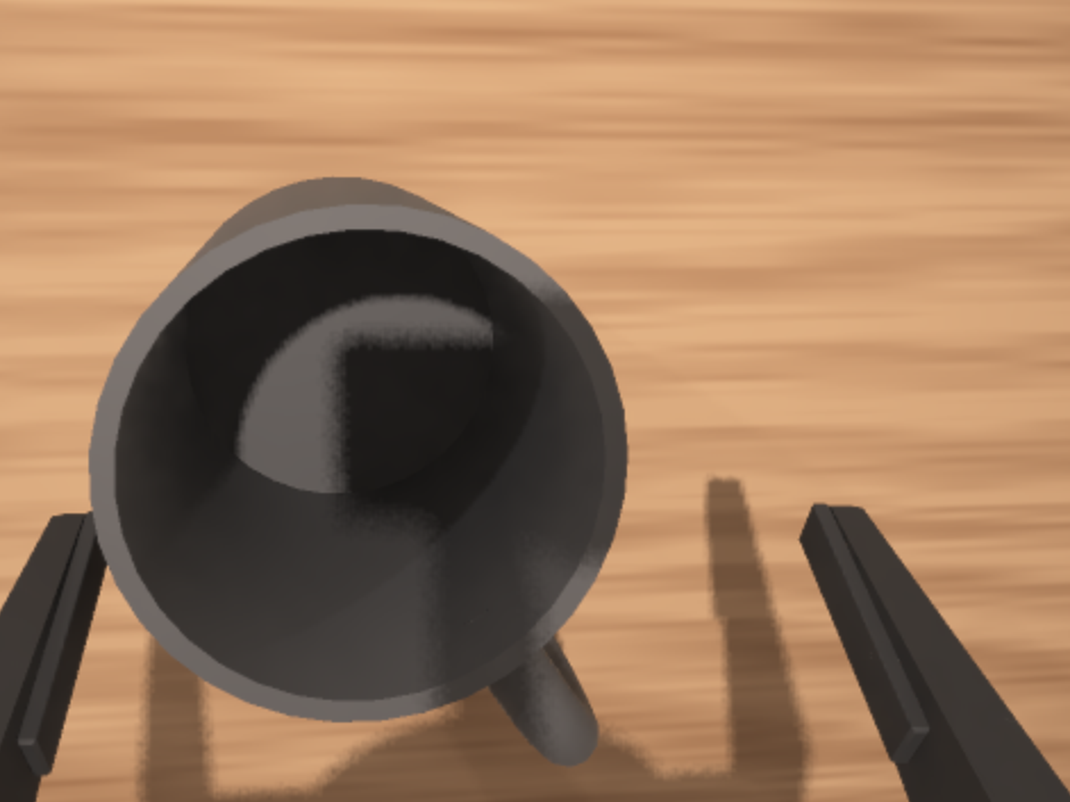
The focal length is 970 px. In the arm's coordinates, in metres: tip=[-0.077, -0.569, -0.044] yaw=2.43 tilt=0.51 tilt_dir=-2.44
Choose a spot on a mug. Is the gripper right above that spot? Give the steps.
Mug: at (364, 464)
Where the gripper would land: (416, 420)
Gap right in the picture: about -0.011 m
Gap up in the picture: about -0.009 m
Picture right, in the arm's axes = (cos(yaw), sin(yaw)) = (cos(2.43), sin(2.43)) = (-0.757, 0.653)
Picture up, in the arm's axes = (-sin(yaw), cos(yaw)) = (-0.653, -0.757)
Move = gap right * picture right + gap up * picture up = -0.011 * (-0.757, 0.653) + (-0.009) * (-0.653, -0.757) = (0.014, 0.000) m
Target = tip + move = (-0.077, -0.569) + (0.014, 0.000) = (-0.063, -0.569) m
Length of the move = sqrt(0.014^2 + 0.000^2) = 0.014 m
Lined up (within 0.02 m)? 0.014 < 0.02, so yes
